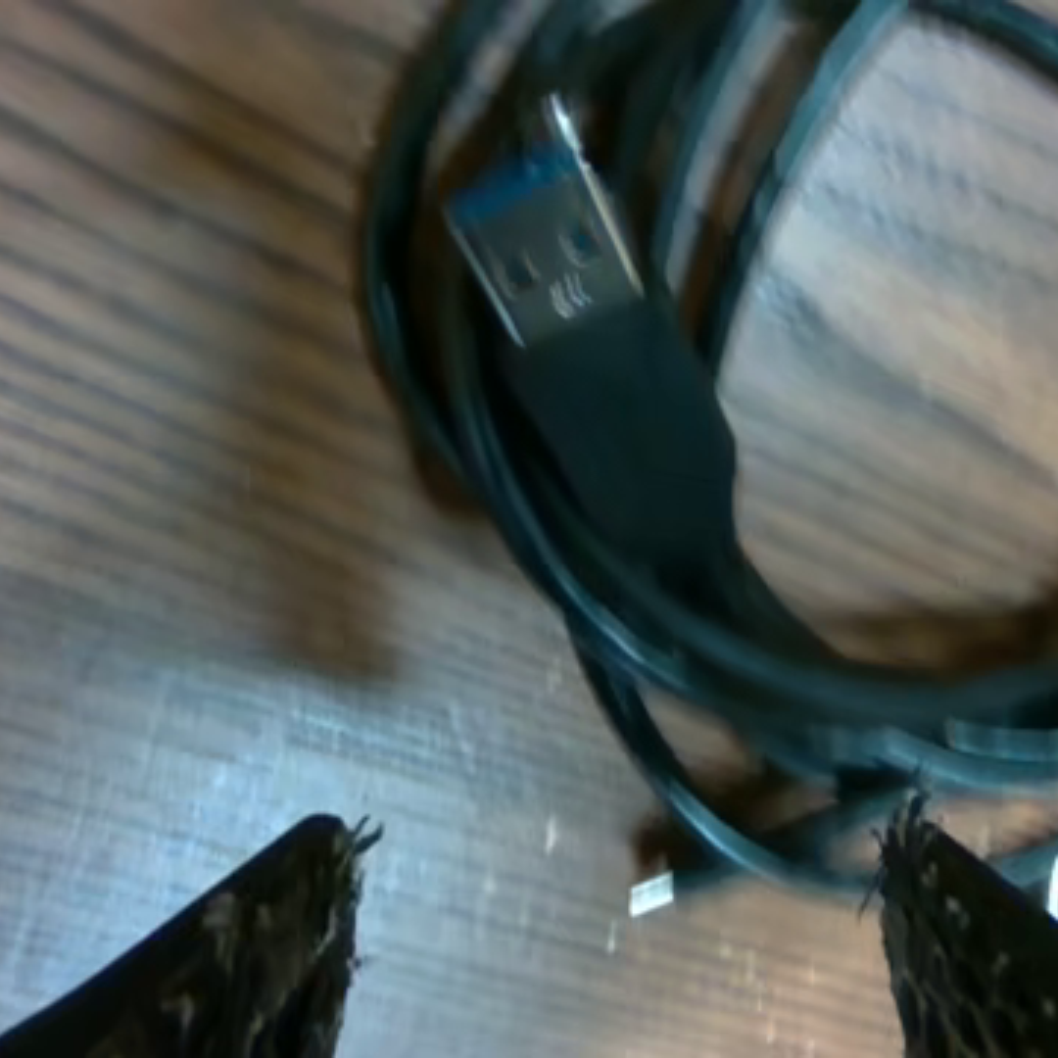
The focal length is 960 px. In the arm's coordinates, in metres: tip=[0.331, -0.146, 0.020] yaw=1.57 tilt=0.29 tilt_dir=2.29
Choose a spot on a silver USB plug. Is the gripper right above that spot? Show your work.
Silver USB plug: pixel (539, 233)
Spot straight below the gripper: (571, 735)
Gap right in the image ≈ -0.006 m
Gap up in the image ≈ 0.061 m
Image right, in the arm's axes = (cos(yaw), sin(yaw)) = (cos(1.57), sin(1.57)) = (0.001, 1.000)
Image up, in the arm's axes = (-sin(yaw), cos(yaw)) = (-1.000, 0.001)
Move = gap right × image right + gap up × image up = -0.006 × (0.001, 1.000) + 0.061 × (-1.000, 0.001) = (-0.061, -0.006) m
Target = tip + move = (0.331, -0.146) + (-0.061, -0.006) = (0.270, -0.152) m
Length of the move = √((-0.061)² + (-0.006)²) = 0.061 m
Lined up (within 0.02 m)? 0.061 ≥ 0.02, so no
